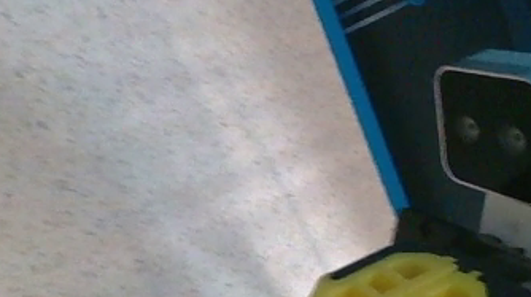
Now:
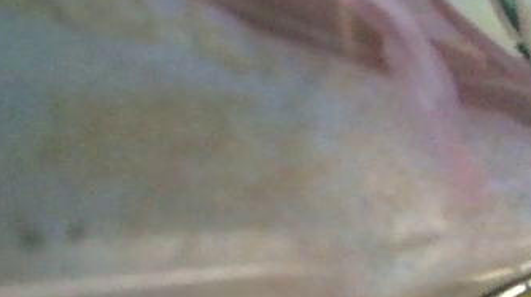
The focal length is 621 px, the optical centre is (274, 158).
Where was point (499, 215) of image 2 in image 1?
out of view
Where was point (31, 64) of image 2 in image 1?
out of view
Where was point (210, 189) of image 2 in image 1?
out of view
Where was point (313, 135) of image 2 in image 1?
out of view
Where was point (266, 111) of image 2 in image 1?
out of view
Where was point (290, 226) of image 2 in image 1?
out of view
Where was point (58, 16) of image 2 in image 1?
out of view
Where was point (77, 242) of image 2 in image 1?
out of view
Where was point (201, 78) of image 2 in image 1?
out of view
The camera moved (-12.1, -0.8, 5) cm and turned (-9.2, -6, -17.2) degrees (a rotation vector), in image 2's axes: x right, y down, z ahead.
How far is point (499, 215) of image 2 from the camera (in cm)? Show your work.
In image 1: out of view, so can't triangulate
Depth by eye ≈ 6.6 cm
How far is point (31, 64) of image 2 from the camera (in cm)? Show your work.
In image 1: out of view, so can't triangulate
Depth by eye ≈ 4.2 cm
